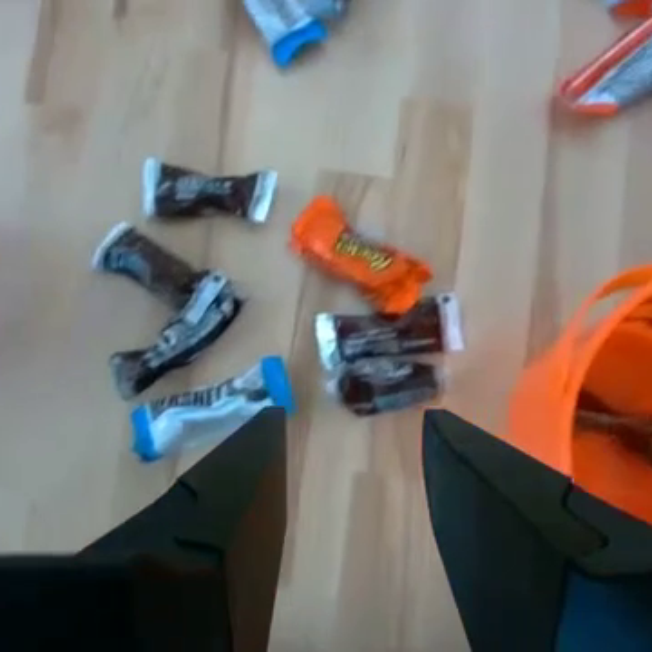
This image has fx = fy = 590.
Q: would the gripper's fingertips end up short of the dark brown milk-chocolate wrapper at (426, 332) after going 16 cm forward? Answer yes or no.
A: yes
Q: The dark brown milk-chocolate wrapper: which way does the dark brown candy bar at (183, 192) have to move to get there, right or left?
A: right
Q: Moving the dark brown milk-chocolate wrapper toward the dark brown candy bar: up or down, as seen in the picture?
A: up
